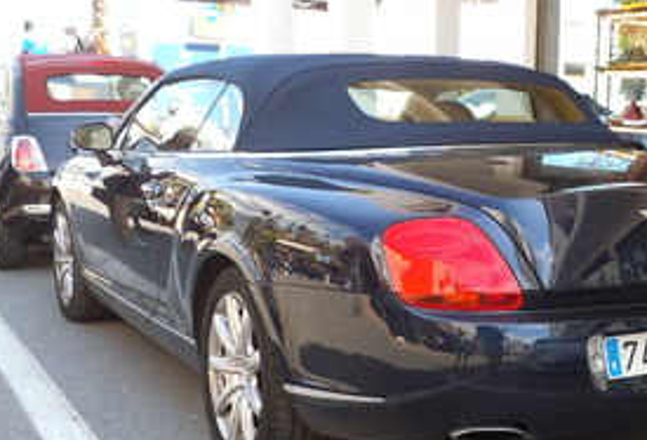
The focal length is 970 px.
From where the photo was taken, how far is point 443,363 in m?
2.62

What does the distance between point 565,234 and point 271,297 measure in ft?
3.12

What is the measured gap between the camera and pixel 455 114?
3.96 metres

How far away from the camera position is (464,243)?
267 centimetres

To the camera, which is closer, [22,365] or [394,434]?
[394,434]

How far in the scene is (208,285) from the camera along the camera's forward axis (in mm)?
3662

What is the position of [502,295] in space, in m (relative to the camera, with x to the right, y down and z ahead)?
(0.49, 0.21, 2.63)

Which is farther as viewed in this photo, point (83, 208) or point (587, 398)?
point (83, 208)

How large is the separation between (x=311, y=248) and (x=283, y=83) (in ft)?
3.69

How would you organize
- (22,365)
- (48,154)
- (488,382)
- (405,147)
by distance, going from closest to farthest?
(488,382), (405,147), (22,365), (48,154)

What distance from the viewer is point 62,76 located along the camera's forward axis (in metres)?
7.64

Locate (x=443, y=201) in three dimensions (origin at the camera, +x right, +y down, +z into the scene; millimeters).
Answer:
(347, -54, 2793)

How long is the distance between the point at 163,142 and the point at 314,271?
71.1 inches

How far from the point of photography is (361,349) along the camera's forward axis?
2758 millimetres

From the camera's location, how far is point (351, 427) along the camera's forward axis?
2842 millimetres

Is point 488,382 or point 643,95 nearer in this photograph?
point 488,382

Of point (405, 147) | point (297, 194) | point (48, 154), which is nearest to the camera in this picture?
point (297, 194)

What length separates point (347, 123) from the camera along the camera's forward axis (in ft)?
12.4

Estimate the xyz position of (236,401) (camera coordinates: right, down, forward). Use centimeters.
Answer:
(-29, 62, 340)

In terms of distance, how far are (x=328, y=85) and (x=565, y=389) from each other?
173 cm

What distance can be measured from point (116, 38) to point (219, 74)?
59.9 feet

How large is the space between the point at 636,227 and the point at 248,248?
125 centimetres

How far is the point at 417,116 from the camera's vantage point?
394cm
